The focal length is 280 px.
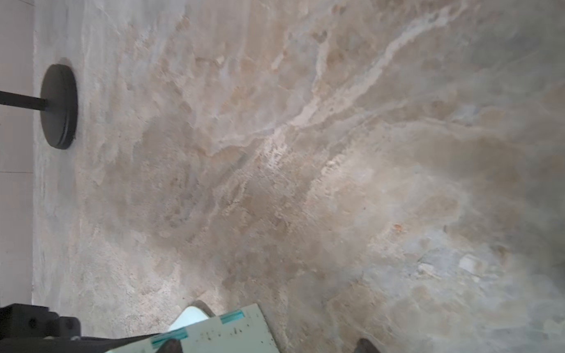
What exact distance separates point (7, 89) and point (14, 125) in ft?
0.212

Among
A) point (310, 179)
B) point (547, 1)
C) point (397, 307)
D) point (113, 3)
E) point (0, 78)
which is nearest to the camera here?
point (547, 1)

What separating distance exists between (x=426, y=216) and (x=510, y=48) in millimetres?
70

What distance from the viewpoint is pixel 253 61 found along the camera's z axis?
0.195 m

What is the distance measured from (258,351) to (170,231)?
0.443 feet

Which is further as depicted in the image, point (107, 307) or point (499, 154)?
point (107, 307)

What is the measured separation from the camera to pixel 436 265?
0.132 m

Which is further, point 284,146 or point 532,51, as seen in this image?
point 284,146

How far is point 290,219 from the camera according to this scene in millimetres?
177

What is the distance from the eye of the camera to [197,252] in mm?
229

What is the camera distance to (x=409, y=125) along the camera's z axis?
0.140 meters

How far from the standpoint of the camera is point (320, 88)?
16.7cm

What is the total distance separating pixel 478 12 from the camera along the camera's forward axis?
0.127m

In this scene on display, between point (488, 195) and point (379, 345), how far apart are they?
0.086 metres

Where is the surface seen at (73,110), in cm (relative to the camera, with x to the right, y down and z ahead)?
(-29.3, -8.5, 37.1)

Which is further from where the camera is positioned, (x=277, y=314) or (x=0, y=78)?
(x=0, y=78)

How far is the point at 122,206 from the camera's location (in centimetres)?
30.4

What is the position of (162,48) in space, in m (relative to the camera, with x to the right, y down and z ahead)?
(-0.113, -0.110, 0.258)

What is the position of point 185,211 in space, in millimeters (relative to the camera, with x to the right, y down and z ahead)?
(-87, 30, 238)

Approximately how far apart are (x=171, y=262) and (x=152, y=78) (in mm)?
167

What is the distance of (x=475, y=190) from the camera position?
4.93 inches

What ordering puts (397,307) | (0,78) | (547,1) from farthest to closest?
(0,78), (397,307), (547,1)

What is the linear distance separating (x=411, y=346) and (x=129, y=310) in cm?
29.4
